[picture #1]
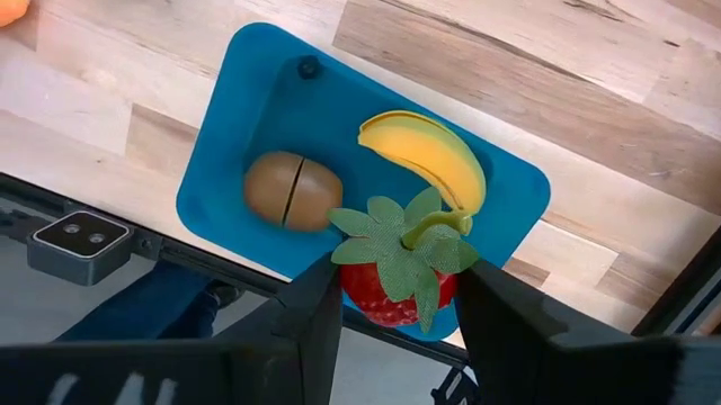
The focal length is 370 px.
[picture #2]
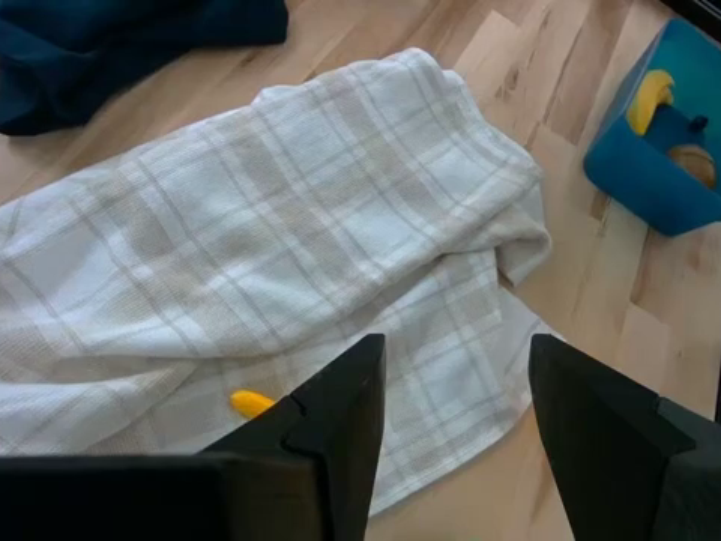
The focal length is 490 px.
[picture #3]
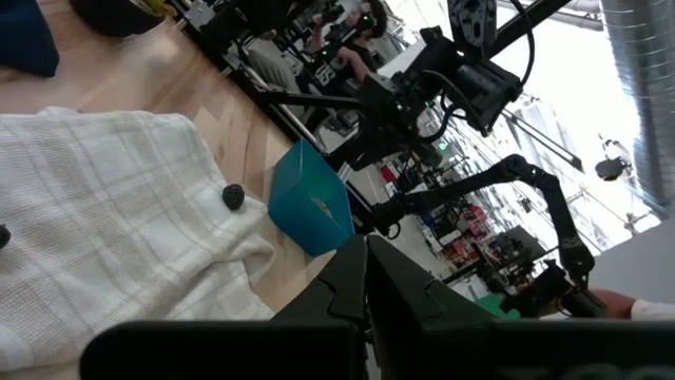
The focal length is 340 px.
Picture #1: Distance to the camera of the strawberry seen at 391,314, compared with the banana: closer.
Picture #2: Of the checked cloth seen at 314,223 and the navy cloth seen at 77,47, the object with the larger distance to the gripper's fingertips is the navy cloth.
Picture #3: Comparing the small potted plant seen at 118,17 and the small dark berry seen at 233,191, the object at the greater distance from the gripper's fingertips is the small potted plant.
